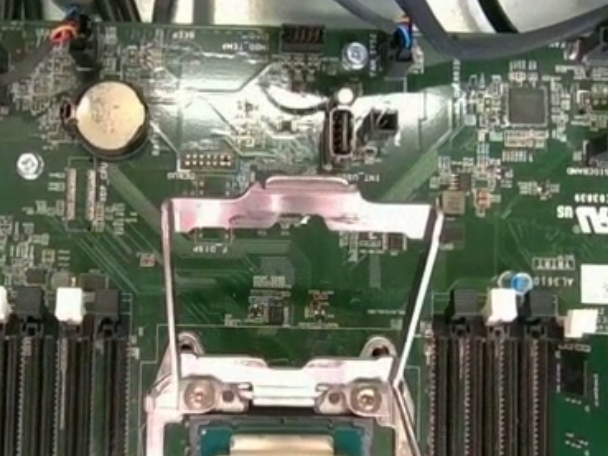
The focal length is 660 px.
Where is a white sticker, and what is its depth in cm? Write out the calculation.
Position in the image: (598, 282)
Edges: (603, 264), (603, 305)
Apparent size = 305 − 264 = 41 px
True size ≈ 1.2 cm
Distance from the camera = focal length × true size ÷ apparent size = 660 × 1.2 ÷ 41 = 19.3 cm
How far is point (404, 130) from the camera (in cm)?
19.3
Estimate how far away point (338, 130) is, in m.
0.18
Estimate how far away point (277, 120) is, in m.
0.19
